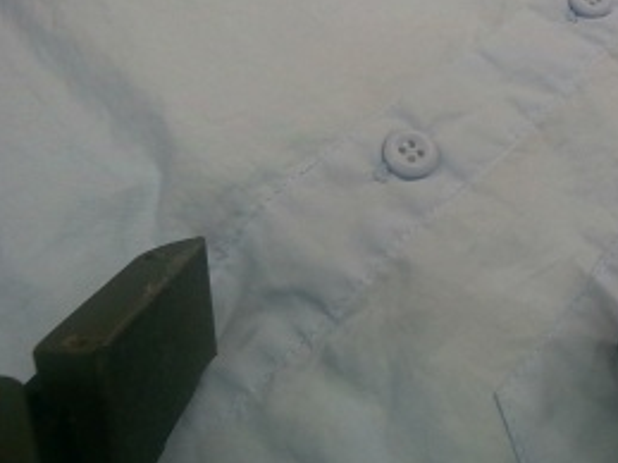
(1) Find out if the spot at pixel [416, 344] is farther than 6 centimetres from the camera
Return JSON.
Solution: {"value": true}
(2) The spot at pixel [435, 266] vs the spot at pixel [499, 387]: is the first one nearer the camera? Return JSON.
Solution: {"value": false}
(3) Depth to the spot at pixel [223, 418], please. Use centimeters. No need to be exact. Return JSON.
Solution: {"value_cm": 9}
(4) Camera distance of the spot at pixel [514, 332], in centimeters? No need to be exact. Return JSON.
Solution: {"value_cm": 9}
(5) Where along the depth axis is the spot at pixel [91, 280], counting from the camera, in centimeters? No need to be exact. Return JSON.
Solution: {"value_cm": 11}
